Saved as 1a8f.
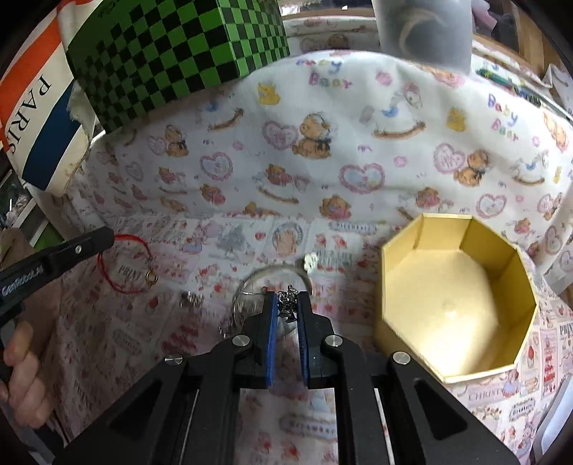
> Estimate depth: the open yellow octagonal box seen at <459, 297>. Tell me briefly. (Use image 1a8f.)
Estimated at 12.6 cm.
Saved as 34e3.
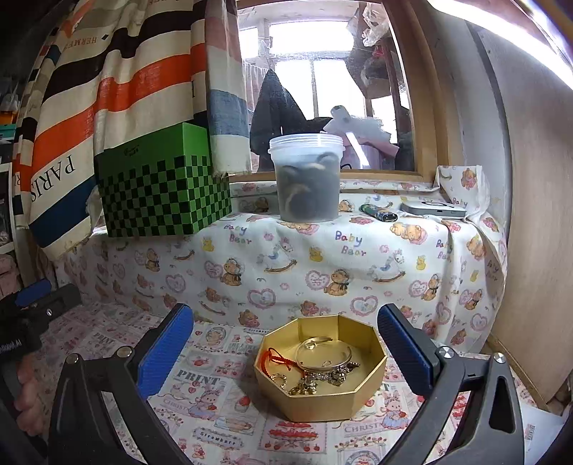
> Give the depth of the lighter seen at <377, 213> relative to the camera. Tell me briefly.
25.9 cm, roughly.
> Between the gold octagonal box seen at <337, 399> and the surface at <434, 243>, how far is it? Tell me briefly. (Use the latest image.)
~20.6 cm
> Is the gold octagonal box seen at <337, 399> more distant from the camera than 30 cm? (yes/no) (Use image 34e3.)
No.
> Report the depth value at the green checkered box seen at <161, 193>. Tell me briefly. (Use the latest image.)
Estimated at 22.8 cm.
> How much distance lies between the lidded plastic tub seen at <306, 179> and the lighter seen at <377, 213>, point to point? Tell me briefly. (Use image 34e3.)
Best guess: 10.0 cm.
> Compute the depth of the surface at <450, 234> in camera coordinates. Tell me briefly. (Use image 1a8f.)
Depth: 14.6 cm.
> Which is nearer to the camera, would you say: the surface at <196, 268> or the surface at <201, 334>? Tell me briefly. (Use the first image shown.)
The surface at <201, 334>, I think.
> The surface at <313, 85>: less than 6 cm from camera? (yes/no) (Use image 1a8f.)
No.
